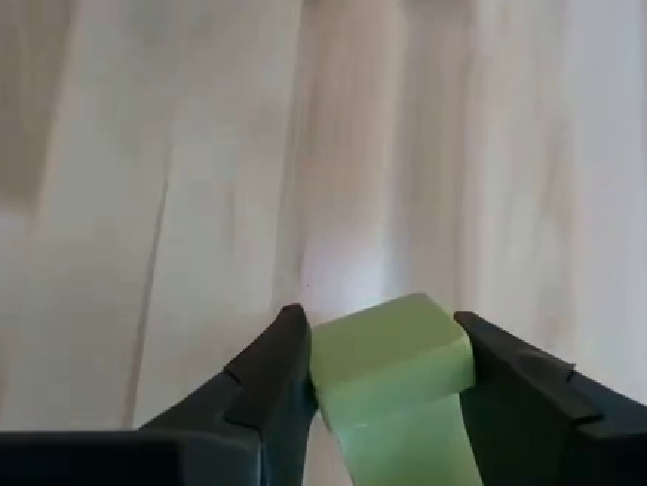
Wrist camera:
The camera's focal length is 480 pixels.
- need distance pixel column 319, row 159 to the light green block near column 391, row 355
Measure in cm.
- ~12.4 cm
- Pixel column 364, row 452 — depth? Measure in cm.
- 9.4 cm.
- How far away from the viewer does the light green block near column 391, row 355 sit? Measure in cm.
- The depth is 8.8 cm.
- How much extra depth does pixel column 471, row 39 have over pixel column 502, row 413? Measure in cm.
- Around 14.6 cm, I think.
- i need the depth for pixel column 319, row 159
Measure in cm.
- About 19.9 cm.
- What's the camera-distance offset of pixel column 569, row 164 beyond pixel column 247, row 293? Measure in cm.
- About 3.5 cm further away.
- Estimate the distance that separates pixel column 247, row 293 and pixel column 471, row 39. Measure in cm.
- That's roughly 15.4 cm.
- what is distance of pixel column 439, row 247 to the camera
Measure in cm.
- Close to 20.2 cm.
